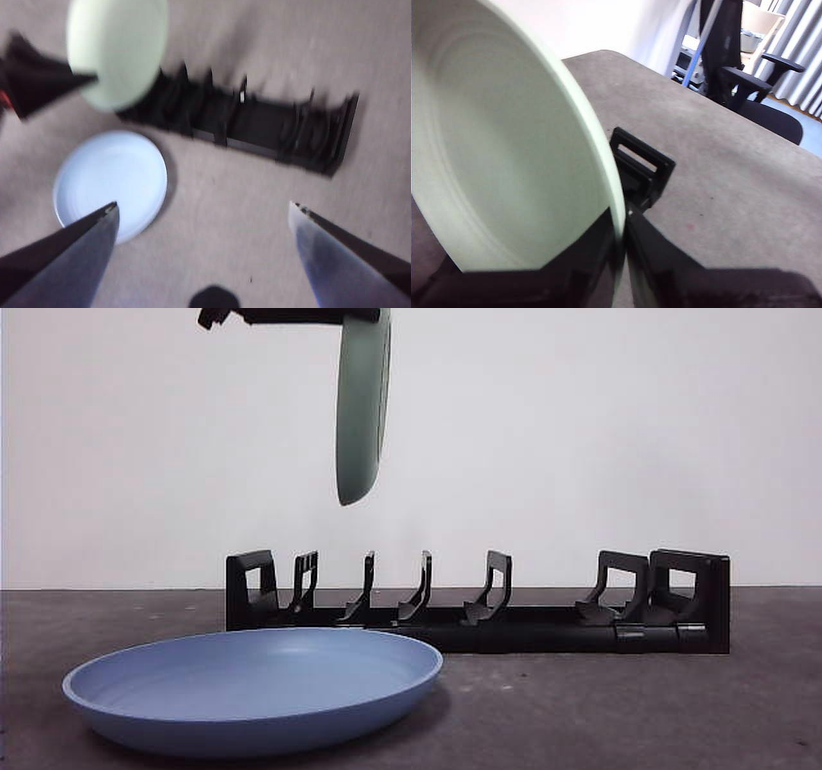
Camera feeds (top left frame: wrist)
Compute the norm of the vector from the green plate near (119, 47) to the blue plate near (113, 183).
243 millimetres.
The green plate near (119, 47) is less than 300 millimetres from camera, true? (Y/N)
N.
Which object lies further away from the lens, the point at (361, 253) or the rack near (251, 126)?
The rack near (251, 126).
Would the point at (272, 168) be farther from the viewpoint than the point at (67, 229)? (Y/N)
Y.
What's the range from the camera to the blue plate near (113, 183)?
540 millimetres.
